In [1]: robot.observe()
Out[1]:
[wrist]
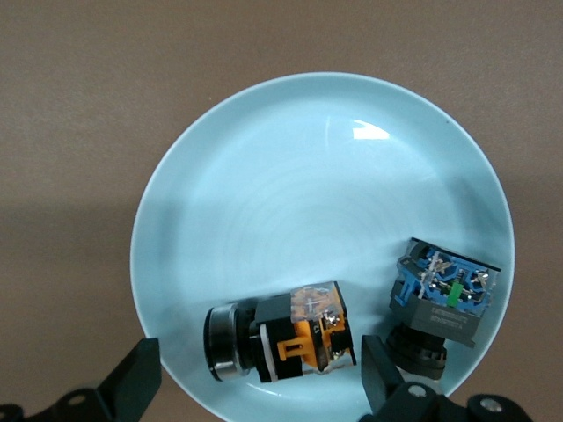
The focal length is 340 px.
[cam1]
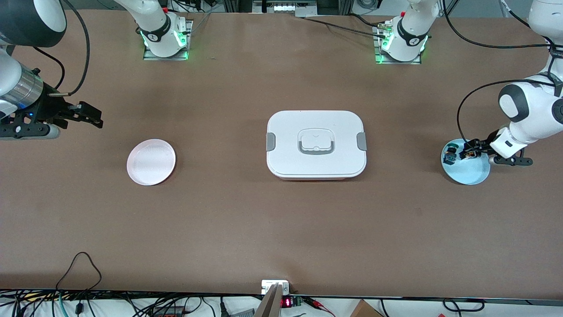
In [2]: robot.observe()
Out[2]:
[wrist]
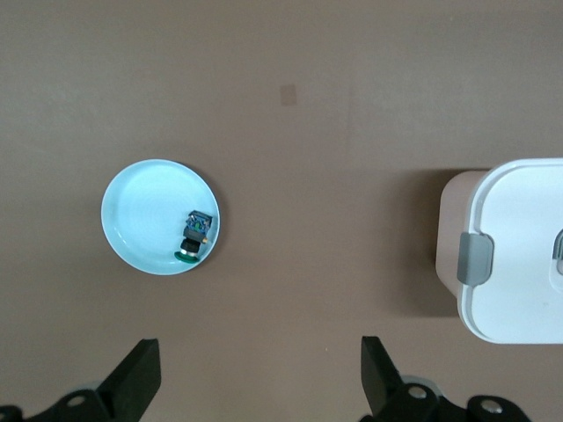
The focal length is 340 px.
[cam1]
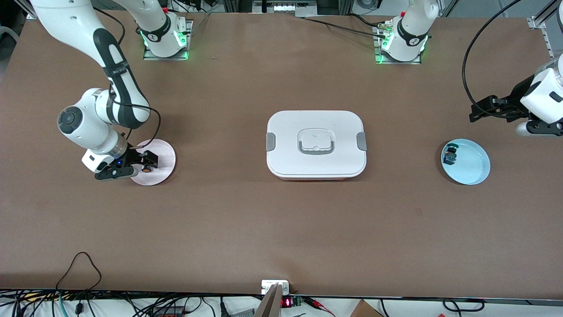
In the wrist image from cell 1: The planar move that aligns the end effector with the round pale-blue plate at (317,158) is 2.7 centimetres right and 9.0 centimetres up.
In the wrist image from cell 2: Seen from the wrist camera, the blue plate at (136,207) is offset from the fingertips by 22.6 centimetres left.
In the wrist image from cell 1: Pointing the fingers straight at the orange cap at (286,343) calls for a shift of 1.1 centimetres right and 0.7 centimetres up.
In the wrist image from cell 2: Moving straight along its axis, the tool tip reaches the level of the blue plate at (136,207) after 38.3 centimetres.
